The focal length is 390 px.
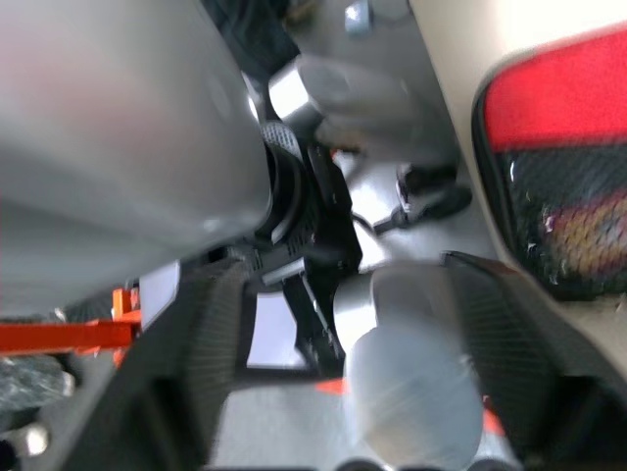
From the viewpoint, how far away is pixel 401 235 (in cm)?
87.9

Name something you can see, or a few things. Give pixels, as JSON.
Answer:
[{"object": "case", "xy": [559, 109]}]

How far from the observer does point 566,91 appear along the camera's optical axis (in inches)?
7.51

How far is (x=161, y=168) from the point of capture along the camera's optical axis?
0.11 metres

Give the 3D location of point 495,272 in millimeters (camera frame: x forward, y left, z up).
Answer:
(83, -40, -8)

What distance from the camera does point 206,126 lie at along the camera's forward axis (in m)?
0.13

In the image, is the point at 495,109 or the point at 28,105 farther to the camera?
the point at 495,109

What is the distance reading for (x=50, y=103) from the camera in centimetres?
8.5

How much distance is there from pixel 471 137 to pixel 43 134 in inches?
8.31

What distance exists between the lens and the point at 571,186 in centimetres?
19.0

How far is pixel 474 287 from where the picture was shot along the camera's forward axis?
0.283 ft

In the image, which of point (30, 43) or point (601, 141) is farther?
point (601, 141)

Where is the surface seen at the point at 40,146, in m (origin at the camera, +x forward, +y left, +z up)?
(0.086, 0.060, 0.020)

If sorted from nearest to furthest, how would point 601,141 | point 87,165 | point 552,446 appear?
point 552,446 < point 87,165 < point 601,141

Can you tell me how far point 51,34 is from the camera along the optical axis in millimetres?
86

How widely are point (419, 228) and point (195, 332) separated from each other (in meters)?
0.85

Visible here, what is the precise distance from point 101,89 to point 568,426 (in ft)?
0.39
